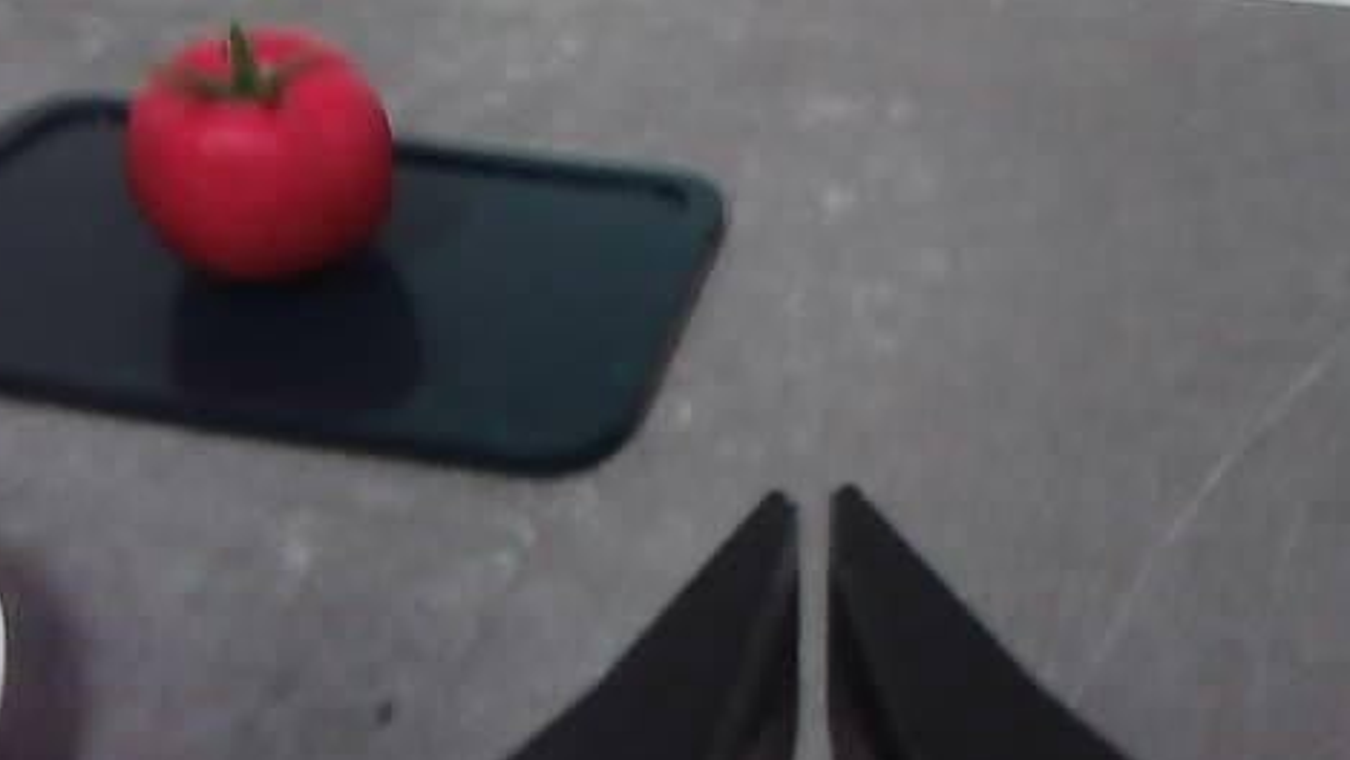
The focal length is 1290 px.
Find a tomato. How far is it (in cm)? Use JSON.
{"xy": [260, 136], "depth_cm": 37.5}
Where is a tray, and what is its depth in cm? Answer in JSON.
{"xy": [505, 326], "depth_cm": 39.8}
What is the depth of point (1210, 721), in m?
0.294
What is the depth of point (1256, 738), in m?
0.291
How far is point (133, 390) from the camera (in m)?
0.357
